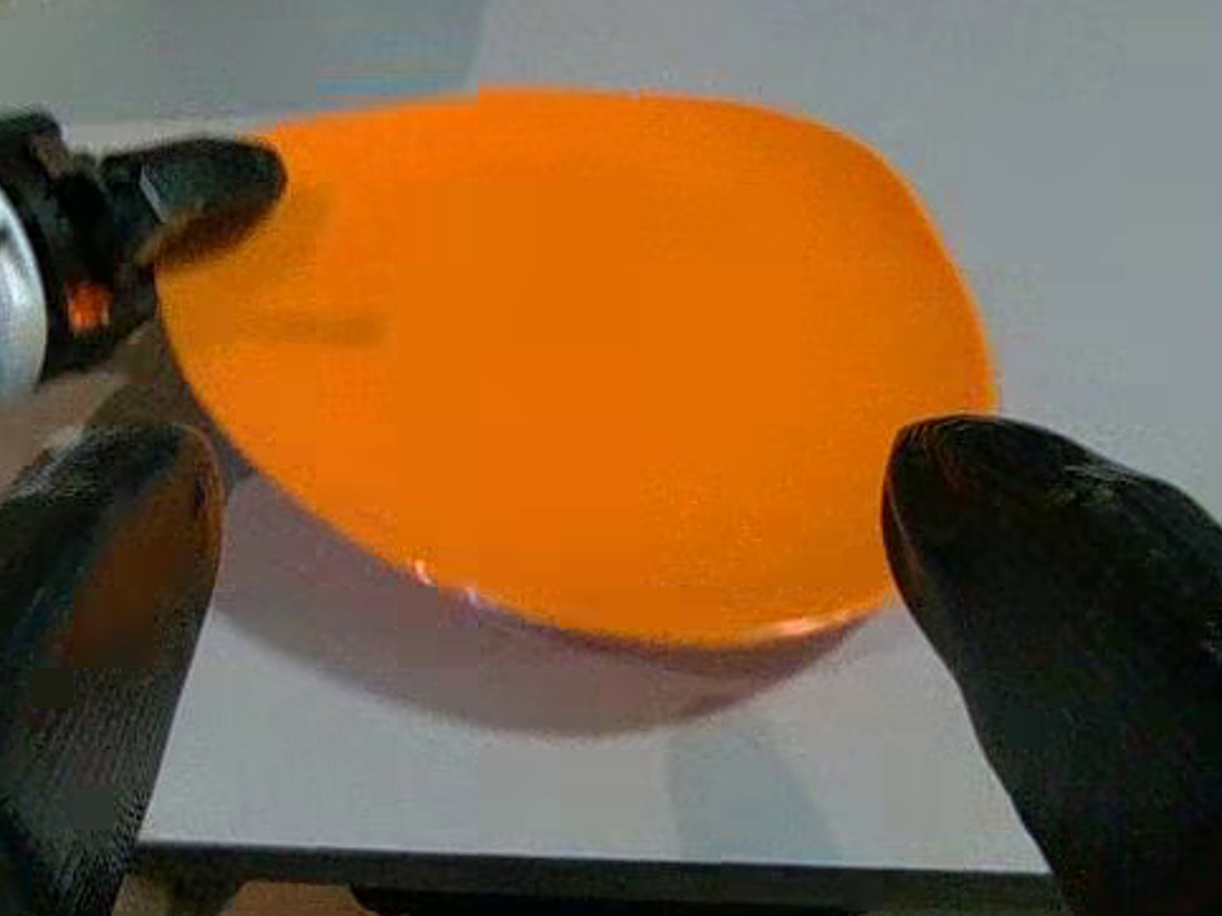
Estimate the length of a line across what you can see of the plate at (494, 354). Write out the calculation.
Real size ≈ 20.2 cm
Endpoints: (165, 325), (994, 400)
Apparent size = √((994 − 165)² + (400 − 325)²) = 832 px
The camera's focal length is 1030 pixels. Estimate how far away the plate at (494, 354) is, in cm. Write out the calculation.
Depth = focal length × real size ÷ apparent size = 1030 × 20.2 ÷ 832 = 25.0 cm
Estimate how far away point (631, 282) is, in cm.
28.9
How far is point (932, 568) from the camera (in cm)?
9.3
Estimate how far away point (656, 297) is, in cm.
28.4
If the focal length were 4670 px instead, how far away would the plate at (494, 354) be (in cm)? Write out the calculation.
Depth = focal length × real size ÷ apparent size = 4670 × 20.2 ÷ 832 = 113.4 cm
